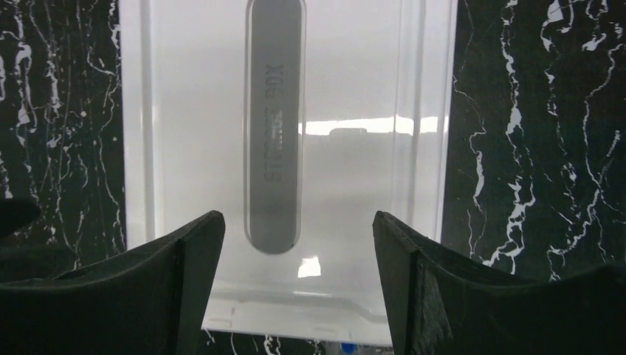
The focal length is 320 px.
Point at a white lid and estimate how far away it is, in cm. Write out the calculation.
Pixel: (303, 292)
Edge pixels: (125, 172), (444, 172)
Span in pixels = 444 - 125 = 319 px
Real span: about 20.8 cm
Depth = focal length * real span / span in pixels = 320 * 20.8 / 319 = 20.9 cm
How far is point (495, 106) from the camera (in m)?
0.330
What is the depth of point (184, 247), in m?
0.104
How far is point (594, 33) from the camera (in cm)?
31.4
